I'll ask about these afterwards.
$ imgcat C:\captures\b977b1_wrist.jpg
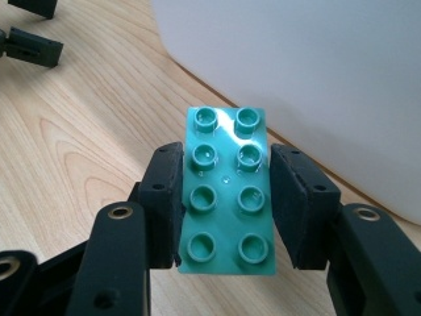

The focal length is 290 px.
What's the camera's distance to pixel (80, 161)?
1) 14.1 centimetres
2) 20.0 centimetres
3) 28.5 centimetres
2)
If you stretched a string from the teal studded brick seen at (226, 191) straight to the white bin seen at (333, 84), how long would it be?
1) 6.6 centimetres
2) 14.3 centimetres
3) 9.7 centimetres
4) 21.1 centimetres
1)
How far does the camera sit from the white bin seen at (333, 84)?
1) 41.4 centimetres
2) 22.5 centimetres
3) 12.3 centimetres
3)
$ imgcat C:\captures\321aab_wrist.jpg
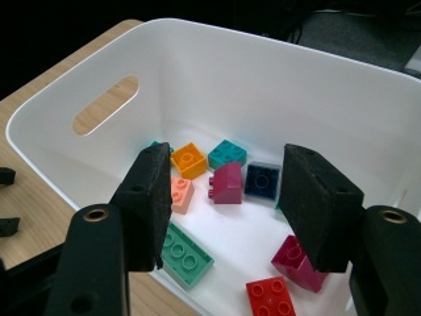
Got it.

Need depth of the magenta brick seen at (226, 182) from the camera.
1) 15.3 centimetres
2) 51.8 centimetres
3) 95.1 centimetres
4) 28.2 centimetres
4)
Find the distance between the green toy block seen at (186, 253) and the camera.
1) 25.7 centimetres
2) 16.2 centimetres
1)
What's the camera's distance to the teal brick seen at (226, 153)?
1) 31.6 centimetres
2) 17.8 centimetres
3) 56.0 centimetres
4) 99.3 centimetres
1)
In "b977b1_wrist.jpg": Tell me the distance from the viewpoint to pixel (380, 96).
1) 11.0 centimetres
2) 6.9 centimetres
1)
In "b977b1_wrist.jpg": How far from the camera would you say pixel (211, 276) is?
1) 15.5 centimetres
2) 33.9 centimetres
1)
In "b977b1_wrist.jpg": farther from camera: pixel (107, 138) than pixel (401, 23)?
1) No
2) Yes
2)
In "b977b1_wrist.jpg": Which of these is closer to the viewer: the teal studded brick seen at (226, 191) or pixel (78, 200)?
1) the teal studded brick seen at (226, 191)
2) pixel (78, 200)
1)
